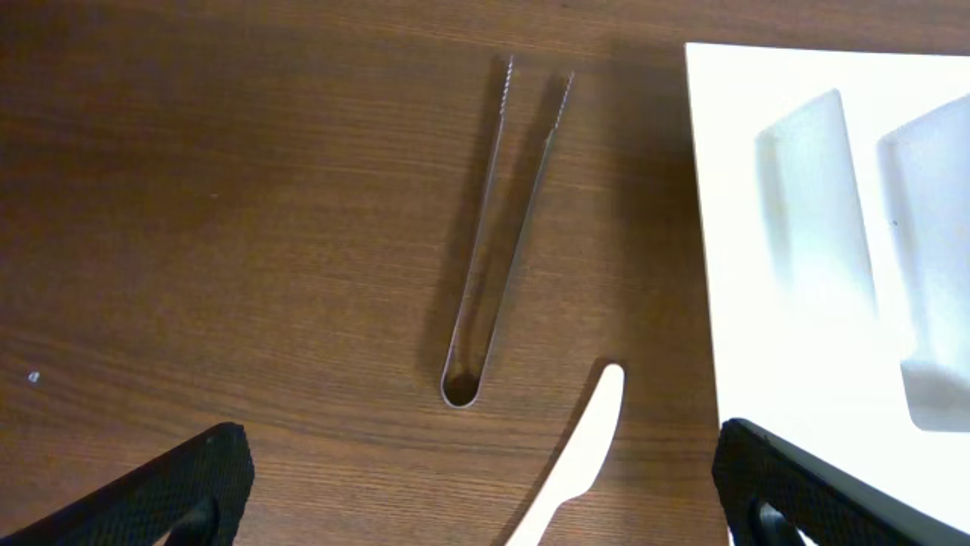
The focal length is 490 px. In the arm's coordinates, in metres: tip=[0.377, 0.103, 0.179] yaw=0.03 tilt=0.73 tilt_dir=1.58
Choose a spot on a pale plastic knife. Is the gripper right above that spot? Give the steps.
Pale plastic knife: at (578, 467)
Spot straight below the gripper: (476, 425)
Gap right in the image ≈ 0.057 m
Gap up in the image ≈ -0.022 m
Image right, in the arm's axes = (cos(yaw), sin(yaw)) = (cos(0.03), sin(0.03)) = (1.000, 0.030)
Image up, in the arm's axes = (-sin(yaw), cos(yaw)) = (-0.030, 1.000)
Move = gap right × image right + gap up × image up = 0.057 × (1.000, 0.030) + (-0.022) × (-0.030, 1.000) = (0.058, -0.020) m
Target = tip + move = (0.377, 0.103) + (0.058, -0.020) = (0.435, 0.083) m
Distance to move = √(0.058² + (-0.020)²) = 0.061 m
Lined up (within 0.02 m)? 0.061 ≥ 0.02, so no
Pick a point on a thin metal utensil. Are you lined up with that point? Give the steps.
Thin metal utensil: at (463, 384)
Spot straight below the gripper: (476, 425)
Gap right in the image ≈ -0.007 m
Gap up in the image ≈ 0.023 m
Image right, in the arm's axes = (cos(yaw), sin(yaw)) = (cos(0.03), sin(0.03)) = (1.000, 0.030)
Image up, in the arm's axes = (-sin(yaw), cos(yaw)) = (-0.030, 1.000)
Move = gap right × image right + gap up × image up = -0.007 × (1.000, 0.030) + 0.023 × (-0.030, 1.000) = (-0.008, 0.023) m
Target = tip + move = (0.377, 0.103) + (-0.008, 0.023) = (0.369, 0.126) m
Distance to move = √((-0.008)² + 0.023²) = 0.024 m
Lined up (within 0.02 m)? 0.024 ≥ 0.02, so no
